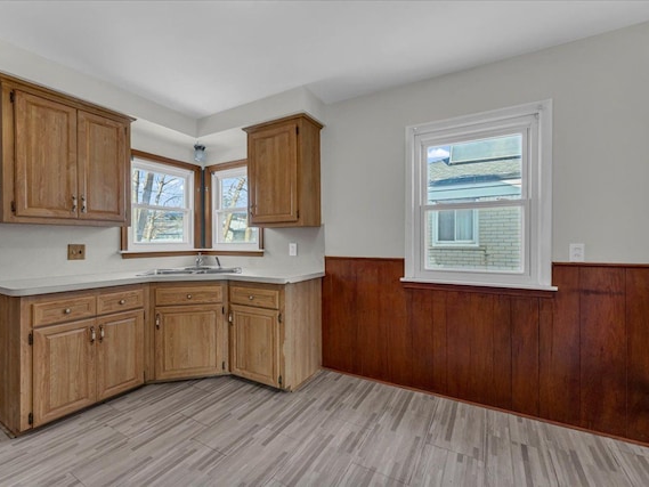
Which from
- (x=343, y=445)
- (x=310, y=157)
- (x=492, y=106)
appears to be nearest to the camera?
(x=343, y=445)

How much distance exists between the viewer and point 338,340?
279cm

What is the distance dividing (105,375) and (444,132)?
3.05 metres

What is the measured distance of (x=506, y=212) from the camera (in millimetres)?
2190

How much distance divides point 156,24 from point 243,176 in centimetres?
170

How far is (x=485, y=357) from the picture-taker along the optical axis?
2224mm

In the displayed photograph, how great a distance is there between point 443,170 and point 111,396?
9.78 feet

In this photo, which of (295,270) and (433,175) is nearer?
(433,175)

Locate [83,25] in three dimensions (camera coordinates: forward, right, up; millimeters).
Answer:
(1785, -1397, 1265)

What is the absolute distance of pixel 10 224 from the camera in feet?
7.10

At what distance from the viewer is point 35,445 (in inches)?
69.7

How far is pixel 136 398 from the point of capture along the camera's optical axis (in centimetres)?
232

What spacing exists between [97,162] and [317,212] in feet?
5.84

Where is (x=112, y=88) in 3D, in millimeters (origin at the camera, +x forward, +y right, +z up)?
(2426, -1672, 1223)

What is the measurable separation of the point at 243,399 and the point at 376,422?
39.3 inches

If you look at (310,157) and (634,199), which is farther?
(310,157)

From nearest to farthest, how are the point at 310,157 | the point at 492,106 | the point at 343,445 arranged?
the point at 343,445
the point at 492,106
the point at 310,157

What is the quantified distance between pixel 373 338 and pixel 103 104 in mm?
2835

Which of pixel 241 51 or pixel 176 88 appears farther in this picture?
pixel 176 88

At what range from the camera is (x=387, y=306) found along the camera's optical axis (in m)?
2.58

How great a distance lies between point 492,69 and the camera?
220 cm

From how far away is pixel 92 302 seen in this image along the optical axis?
2.13 m

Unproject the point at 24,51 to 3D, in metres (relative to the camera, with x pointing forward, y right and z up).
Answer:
(1.98, -1.93, 1.24)
